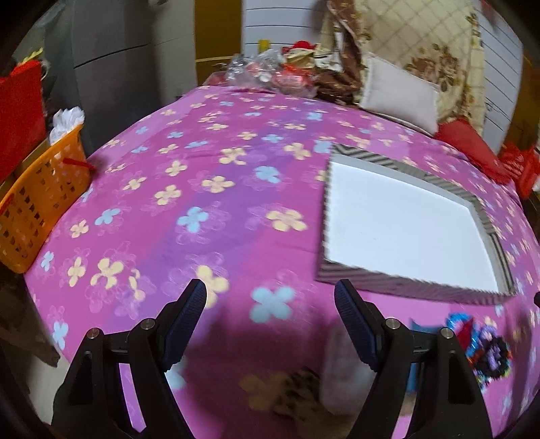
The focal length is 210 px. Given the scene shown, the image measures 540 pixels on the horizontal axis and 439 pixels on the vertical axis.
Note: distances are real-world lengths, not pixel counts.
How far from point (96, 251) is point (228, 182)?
207 millimetres

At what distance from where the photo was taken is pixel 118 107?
2.523ft

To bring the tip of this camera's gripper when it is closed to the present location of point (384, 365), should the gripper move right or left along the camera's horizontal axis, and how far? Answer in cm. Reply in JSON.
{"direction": "right", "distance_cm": 3.7}

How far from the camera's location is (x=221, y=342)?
14.9 cm

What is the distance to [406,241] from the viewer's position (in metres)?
0.222

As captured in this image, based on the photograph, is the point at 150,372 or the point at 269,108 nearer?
the point at 150,372

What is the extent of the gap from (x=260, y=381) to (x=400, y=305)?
0.151 m

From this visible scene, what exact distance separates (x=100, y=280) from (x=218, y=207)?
0.172 metres

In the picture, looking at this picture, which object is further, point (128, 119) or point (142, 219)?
point (128, 119)

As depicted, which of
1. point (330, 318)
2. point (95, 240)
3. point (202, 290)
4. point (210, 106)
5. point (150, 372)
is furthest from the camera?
point (210, 106)

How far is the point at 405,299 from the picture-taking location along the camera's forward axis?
174mm

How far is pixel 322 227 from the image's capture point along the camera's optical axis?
0.768 ft

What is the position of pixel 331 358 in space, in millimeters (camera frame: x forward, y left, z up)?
(136, -48, -104)

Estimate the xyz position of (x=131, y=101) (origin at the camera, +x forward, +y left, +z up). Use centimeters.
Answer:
(83.7, 80.2, 72.3)

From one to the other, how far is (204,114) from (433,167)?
0.607 metres

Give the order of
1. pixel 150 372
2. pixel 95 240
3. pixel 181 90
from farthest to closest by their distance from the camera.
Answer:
1. pixel 181 90
2. pixel 95 240
3. pixel 150 372

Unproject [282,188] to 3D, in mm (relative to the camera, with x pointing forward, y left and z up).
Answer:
(278, -17, 51)

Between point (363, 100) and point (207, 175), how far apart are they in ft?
2.724

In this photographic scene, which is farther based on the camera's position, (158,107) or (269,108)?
(158,107)

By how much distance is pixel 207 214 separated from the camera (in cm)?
23.8

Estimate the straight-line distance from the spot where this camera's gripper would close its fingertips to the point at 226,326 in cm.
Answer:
6.7

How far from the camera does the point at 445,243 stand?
0.725 ft

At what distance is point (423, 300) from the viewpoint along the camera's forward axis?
0.171 meters

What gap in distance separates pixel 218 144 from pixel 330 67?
735 mm

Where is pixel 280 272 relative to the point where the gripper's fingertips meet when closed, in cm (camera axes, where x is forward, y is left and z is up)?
(6.5, -1.0, -0.9)

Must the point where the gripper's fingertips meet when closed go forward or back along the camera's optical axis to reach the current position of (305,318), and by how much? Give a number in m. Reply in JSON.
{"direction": "forward", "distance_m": 0.036}

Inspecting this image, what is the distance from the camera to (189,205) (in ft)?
0.823
